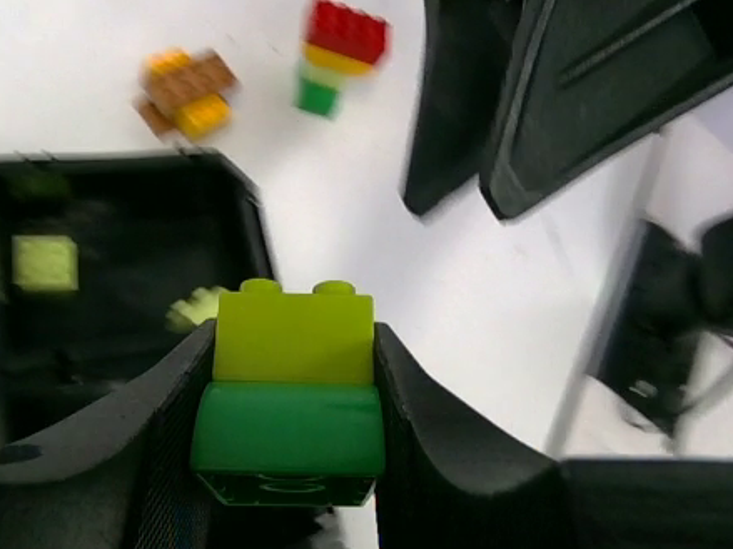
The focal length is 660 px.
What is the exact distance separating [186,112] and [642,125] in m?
0.357

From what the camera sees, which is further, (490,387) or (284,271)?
(490,387)

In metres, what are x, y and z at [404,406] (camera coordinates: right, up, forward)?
(0.006, -0.019, 0.097)

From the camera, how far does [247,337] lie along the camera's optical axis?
12.6cm

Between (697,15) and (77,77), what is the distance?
42.0 cm

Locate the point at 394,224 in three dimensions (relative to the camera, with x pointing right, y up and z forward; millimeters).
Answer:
(23, 41, 538)

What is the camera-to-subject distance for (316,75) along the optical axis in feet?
1.698

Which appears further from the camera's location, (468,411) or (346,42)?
(346,42)

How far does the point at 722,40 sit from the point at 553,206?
469 mm

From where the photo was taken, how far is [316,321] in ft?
0.425

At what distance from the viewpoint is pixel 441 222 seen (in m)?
0.561

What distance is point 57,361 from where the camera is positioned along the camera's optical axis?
31.2 centimetres

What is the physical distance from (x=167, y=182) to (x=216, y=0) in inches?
8.89

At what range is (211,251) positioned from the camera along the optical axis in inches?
17.89

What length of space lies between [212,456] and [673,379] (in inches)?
23.05

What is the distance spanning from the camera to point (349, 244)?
51.1 centimetres

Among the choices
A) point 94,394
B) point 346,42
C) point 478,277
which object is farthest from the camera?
point 478,277

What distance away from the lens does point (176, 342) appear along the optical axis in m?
0.344

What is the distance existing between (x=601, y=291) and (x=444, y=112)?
431 millimetres

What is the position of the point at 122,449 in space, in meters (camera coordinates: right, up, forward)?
(-0.029, -0.021, 0.075)

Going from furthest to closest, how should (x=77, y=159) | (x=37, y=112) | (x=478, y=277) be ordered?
(x=478, y=277)
(x=37, y=112)
(x=77, y=159)

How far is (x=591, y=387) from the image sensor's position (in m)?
0.562

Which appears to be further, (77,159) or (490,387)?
(490,387)
